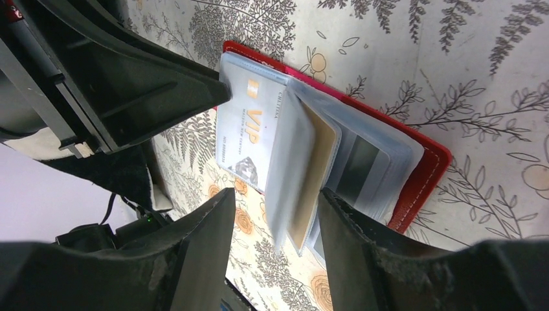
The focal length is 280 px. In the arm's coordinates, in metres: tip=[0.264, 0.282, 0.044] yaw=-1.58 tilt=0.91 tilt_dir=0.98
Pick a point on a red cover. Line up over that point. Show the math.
Red cover: at (428, 173)
Where the gripper would land: (291, 185)
Offset right in the picture ≈ 0.060 m
Offset up in the picture ≈ 0.021 m
Picture right, in the arm's axes = (cos(yaw), sin(yaw)) = (cos(-1.58), sin(-1.58)) = (-0.009, -1.000)
Picture up, in the arm's axes = (-sin(yaw), cos(yaw)) = (1.000, -0.009)
Move = offset right × picture right + offset up × picture up = 0.060 × (-0.009, -1.000) + 0.021 × (1.000, -0.009) = (0.020, -0.060) m
Target = tip + move = (0.264, 0.282) + (0.020, -0.060) = (0.284, 0.222) m
Length of the move = √(0.020² + (-0.060)²) = 0.063 m
Lined up already (within 0.02 m)? 0.063 ≥ 0.02, so no
